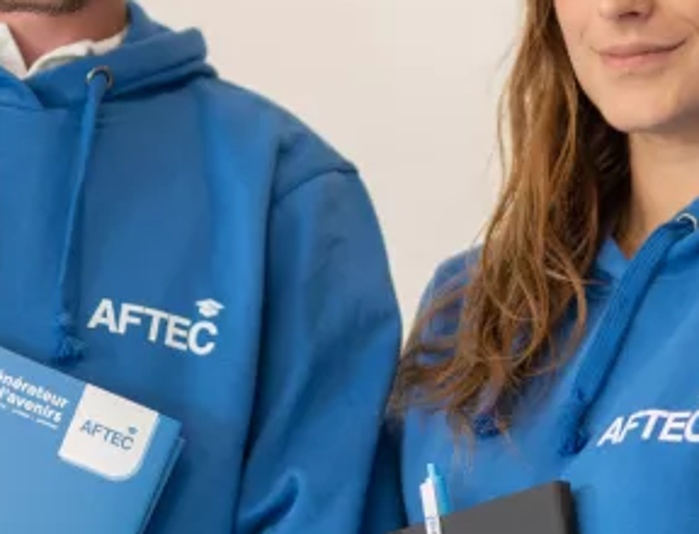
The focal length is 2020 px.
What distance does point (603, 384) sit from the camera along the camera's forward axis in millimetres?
1715

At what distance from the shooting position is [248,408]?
5.75 ft

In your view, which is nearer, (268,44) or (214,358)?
(214,358)

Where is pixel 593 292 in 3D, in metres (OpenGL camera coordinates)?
(0.22, -0.02, -1.83)

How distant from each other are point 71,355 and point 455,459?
349mm

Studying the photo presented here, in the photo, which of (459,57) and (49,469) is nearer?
(49,469)

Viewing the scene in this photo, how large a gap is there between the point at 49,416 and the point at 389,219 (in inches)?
63.0

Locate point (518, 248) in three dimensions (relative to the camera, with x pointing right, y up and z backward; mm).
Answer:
(155, 17, -1874)

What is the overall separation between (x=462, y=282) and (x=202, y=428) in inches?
13.9

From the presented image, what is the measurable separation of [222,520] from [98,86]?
40cm

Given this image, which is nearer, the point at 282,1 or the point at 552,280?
the point at 552,280

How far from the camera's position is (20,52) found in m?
1.83

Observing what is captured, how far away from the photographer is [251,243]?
1.78m

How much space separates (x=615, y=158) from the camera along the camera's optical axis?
1931mm

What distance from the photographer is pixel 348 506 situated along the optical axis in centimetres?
175

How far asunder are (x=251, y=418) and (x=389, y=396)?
0.16 metres

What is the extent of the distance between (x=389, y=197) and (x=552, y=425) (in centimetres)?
151

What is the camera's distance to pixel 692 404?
63.1 inches

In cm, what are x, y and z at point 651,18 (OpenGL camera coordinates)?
(26, 21, -172)

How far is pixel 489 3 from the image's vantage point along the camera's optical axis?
3.20m

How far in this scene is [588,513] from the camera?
64.6 inches
